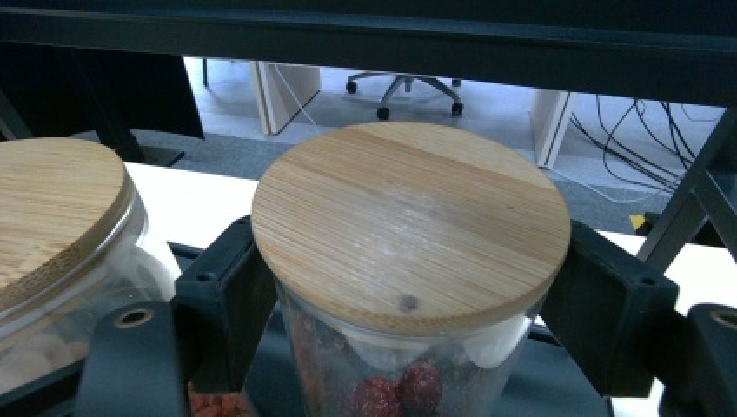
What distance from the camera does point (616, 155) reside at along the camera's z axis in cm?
158.5

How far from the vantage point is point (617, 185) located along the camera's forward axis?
1427 millimetres

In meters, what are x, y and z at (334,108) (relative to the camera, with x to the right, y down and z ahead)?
(-0.173, -0.518, 1.955)

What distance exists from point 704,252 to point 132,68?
58.08 inches

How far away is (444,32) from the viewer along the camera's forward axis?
133 mm

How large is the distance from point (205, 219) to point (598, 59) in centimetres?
31.2

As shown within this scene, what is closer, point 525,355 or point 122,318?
point 122,318

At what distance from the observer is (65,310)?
79 mm

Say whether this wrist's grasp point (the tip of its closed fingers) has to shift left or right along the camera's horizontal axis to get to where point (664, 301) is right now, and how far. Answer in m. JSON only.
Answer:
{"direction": "right", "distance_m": 0.042}

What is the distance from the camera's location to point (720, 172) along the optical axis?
137 millimetres

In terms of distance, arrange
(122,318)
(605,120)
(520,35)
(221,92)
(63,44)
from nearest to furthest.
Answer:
(122,318) < (520,35) < (63,44) < (605,120) < (221,92)

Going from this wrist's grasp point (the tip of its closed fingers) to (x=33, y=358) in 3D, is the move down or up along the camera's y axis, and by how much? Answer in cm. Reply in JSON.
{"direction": "down", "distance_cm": 2.5}

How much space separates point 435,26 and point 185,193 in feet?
1.027

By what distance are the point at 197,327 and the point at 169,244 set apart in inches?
10.08

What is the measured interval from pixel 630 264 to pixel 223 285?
0.075 metres

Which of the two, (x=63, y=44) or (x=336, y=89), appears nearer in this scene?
(x=63, y=44)

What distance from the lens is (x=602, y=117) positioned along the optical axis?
5.859 ft

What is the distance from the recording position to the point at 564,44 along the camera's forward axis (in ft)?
0.406

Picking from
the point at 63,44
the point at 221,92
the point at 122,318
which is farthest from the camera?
the point at 221,92

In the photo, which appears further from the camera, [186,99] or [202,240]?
[186,99]

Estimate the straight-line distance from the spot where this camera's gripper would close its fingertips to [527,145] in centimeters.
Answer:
174.2

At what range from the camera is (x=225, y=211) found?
34.6 centimetres

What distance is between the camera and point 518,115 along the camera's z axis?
1897 millimetres

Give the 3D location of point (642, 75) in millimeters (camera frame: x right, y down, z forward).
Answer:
(90, -44, 123)

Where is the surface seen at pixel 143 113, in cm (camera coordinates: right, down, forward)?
(-80.1, -33.8, 133.9)

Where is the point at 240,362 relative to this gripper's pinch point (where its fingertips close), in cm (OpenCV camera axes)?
(-3.4, 2.4, -3.8)

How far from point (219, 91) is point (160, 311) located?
2.315m
